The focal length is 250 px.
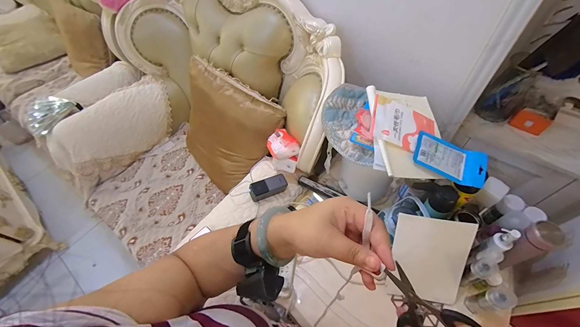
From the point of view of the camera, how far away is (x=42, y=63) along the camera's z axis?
6.620 ft

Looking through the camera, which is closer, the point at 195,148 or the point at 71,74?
the point at 195,148

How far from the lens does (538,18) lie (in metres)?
0.720

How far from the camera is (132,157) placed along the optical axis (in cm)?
135.4

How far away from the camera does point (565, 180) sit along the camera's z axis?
2.628 feet

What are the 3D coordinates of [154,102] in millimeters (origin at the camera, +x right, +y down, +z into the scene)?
(-721, -327, 1349)

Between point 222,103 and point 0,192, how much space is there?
5.778ft

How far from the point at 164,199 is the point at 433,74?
1203 millimetres

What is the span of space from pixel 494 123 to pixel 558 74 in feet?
0.792

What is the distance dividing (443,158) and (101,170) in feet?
4.877

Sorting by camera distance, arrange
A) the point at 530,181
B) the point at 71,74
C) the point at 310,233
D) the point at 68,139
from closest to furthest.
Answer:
the point at 310,233 < the point at 530,181 < the point at 68,139 < the point at 71,74

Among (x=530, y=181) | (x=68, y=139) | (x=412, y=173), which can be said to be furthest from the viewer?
(x=68, y=139)

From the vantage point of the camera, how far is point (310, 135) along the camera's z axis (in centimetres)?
76.8

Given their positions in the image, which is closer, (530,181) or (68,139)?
(530,181)

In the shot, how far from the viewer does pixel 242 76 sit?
1075 mm

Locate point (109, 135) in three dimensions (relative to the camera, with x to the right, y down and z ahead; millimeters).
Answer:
(-885, -136, 1241)

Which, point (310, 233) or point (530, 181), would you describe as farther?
point (530, 181)

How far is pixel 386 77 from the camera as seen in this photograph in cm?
89.5

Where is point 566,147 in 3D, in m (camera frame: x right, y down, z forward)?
(0.901, -0.053, 0.823)

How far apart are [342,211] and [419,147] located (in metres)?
0.491

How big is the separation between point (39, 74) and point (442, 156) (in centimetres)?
283.7

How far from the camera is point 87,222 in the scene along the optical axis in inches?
67.14

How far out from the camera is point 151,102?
1.342 meters
